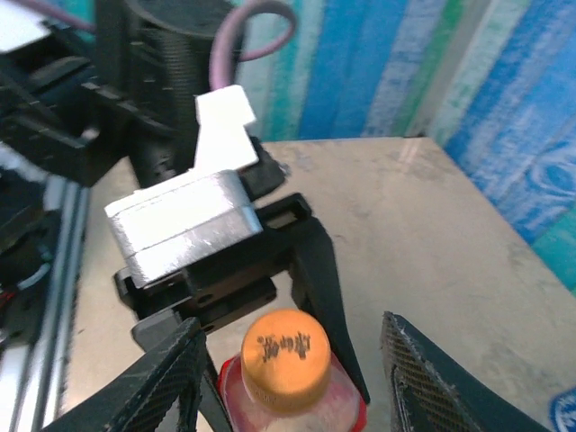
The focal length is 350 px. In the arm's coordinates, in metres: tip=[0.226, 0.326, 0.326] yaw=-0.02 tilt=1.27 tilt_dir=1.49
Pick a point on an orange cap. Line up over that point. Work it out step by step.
Orange cap: at (288, 357)
Spot straight below the gripper: (283, 361)
Error right in the image ≈ 0.002 m
Error up in the image ≈ 0.002 m
Image right, in the arm's axes = (cos(yaw), sin(yaw)) = (cos(-0.02), sin(-0.02)) = (1.000, -0.020)
Image up, in the arm's axes = (-sin(yaw), cos(yaw)) = (0.020, 1.000)
Move = error right · image right + error up · image up = 0.002 · (1.000, -0.020) + 0.002 · (0.020, 1.000) = (0.002, 0.002) m
New position = tip + move = (0.226, 0.326) + (0.002, 0.002) = (0.228, 0.328) m
Distance to move = √(0.002² + 0.002²) = 0.003 m
Lined up before moving (within 0.02 m)? 0.003 < 0.02, so yes
